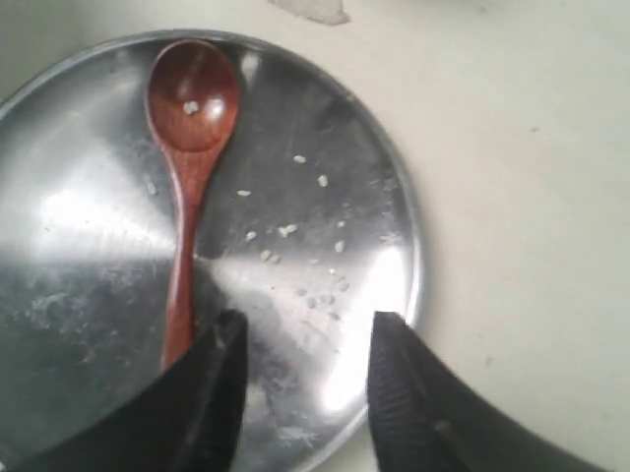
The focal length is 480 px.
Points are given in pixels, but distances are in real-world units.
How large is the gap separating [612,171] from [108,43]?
25.7 centimetres

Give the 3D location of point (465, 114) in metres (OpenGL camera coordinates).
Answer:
(0.078, 0.052, -0.251)

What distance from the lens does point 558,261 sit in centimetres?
24.6

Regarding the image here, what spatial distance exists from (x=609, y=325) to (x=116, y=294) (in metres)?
0.235

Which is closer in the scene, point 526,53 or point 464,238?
point 464,238

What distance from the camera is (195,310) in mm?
212

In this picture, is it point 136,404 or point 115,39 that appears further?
point 115,39

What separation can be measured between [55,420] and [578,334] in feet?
0.780

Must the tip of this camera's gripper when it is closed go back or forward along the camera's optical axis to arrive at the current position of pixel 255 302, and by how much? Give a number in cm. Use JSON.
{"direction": "forward", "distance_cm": 9.7}

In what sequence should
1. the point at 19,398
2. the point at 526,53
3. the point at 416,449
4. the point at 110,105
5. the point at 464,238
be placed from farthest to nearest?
the point at 526,53 > the point at 464,238 > the point at 110,105 > the point at 19,398 > the point at 416,449

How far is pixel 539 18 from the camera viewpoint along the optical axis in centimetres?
26.8

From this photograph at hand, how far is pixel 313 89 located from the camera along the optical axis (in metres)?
0.227

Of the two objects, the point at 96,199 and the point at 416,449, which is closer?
the point at 416,449

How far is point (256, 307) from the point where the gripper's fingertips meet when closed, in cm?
10.0

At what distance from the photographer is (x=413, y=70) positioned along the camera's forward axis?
9.87 inches

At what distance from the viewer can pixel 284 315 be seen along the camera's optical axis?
218mm

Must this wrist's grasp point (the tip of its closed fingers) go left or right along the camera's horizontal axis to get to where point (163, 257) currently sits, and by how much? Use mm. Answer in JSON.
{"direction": "left", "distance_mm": 65}

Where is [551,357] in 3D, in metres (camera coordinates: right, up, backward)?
(0.115, -0.068, -0.237)

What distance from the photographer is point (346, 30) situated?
0.813 feet

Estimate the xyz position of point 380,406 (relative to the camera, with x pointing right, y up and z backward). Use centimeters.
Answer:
(1.0, -3.0, -7.6)

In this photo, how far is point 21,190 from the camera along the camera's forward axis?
20.5cm

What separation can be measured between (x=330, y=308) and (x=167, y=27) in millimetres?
153

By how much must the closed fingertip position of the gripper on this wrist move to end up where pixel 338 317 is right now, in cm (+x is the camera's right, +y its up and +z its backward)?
(1.2, -1.4, -10.1)

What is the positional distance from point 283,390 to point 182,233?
147 millimetres

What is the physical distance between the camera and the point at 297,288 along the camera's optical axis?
0.221m

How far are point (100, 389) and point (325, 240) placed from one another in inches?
4.44

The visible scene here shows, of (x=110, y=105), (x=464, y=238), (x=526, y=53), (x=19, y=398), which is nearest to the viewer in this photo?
(x=19, y=398)
